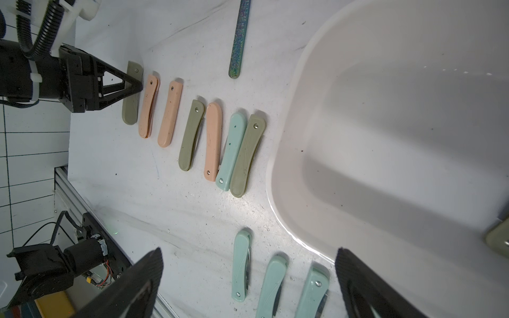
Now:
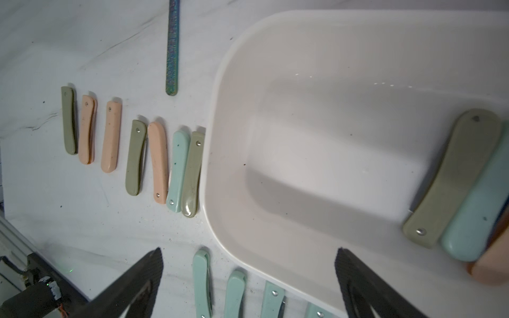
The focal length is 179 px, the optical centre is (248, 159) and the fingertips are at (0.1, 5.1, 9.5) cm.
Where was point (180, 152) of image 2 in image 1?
[236, 133]
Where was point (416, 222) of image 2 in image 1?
[504, 233]
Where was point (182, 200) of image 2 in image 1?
[232, 180]
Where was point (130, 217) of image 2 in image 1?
[177, 191]
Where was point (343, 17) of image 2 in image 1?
out of view
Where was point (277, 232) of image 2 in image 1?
[330, 223]
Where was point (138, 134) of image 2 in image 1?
[197, 114]
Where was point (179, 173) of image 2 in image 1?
[232, 154]
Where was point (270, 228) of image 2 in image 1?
[322, 218]
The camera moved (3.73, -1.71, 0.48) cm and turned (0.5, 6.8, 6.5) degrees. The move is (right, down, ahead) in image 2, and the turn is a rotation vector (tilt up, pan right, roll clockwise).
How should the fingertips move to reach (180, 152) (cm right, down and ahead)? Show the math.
Match in image 1: (236, 133)
Lens distortion: small
Corrected for the turn = (236, 133) rotated by (-0.5, -6.8, -6.5) degrees = (212, 137)
Shift in x = 212 - 180 = 32 px
Pixels from centre = 212 - 248 = -36 px
Depth = (focal length * move right - pixels from centre * move ahead) / shift = (179 * 3.73 - (-36) * 0.48) / 32 = (667.67 - (-17.28)) / 32 = 684.95 / 32 = 21.4 cm
Right of the camera = (x - centre x) * depth / focal length = (180 - 248) * 21.4 / 179 = -8.1 cm
Down from the camera = (y - centre y) * depth / focal length = (152 - 159) * 21.4 / 179 = -0.8 cm
From the fingertips = (right, down, depth) - fingertips = (-8.1, -0.8, 21.4) - (0.1, 5.1, 9.5) = (-8.2, -5.9, 11.9) cm
Would closing now pinch that exact spot? no
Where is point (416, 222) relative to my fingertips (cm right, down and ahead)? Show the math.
Match in image 1: (504, 233)
Lens distortion: small
Corrected for the turn = (504, 233) rotated by (-0.5, -6.8, -6.5) degrees = (454, 200)
Shift in x = 454 - 416 = 38 px
Pixels from centre = 454 - 248 = 206 px
Depth = (focal length * move right - pixels from centre * move ahead) / shift = (179 * 3.73 - 206 * 0.48) / 38 = (667.67 - 98.88) / 38 = 568.79 / 38 = 15.0 cm
Right of the camera ~ 14.2 cm
Down from the camera ~ 5.0 cm
From the fingertips = (right, down, depth) - fingertips = (14.2, 5.0, 15.0) - (0.1, 5.1, 9.5) = (14.1, -0.1, 5.5) cm
Would closing now pinch that exact spot? no
